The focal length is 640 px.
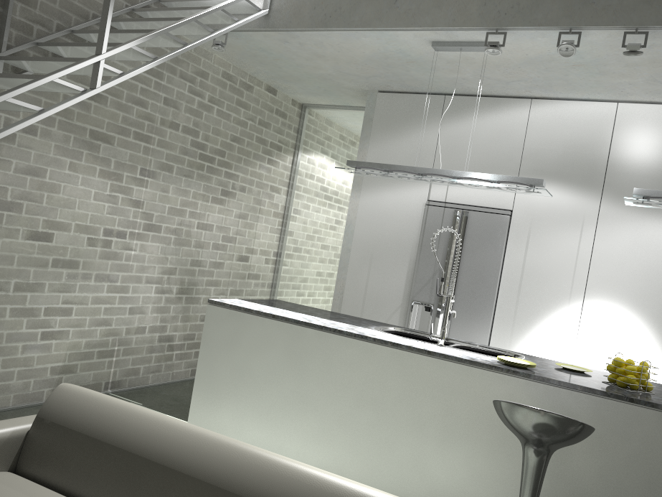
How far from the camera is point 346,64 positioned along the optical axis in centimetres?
535

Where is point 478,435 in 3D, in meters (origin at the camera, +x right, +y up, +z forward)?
(0.81, -1.02, 3.46)

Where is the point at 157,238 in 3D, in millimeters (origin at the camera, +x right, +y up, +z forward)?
(-1473, 82, 5416)

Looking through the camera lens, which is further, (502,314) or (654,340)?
(502,314)

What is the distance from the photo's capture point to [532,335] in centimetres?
520

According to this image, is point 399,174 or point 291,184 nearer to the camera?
point 399,174

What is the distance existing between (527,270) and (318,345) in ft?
7.19

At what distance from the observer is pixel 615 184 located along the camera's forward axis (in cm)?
500

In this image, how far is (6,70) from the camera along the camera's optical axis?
4014 millimetres

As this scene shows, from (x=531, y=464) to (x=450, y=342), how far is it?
153 centimetres

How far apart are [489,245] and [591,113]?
1330 millimetres

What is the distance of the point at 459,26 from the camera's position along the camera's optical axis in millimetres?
4114

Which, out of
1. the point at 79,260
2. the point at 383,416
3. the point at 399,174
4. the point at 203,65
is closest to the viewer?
the point at 383,416

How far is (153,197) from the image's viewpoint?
17.4ft

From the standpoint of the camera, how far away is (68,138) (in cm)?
449

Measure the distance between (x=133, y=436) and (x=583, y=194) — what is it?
13.3 feet

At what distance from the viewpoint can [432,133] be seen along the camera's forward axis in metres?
5.72

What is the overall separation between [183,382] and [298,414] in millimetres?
2285

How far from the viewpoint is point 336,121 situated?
692cm

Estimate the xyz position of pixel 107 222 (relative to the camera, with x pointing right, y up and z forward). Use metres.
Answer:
(-1.71, 0.20, 4.91)

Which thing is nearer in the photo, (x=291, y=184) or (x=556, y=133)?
(x=556, y=133)

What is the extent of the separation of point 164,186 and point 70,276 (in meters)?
1.14

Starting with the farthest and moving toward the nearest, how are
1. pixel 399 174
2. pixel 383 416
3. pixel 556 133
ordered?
pixel 556 133, pixel 399 174, pixel 383 416
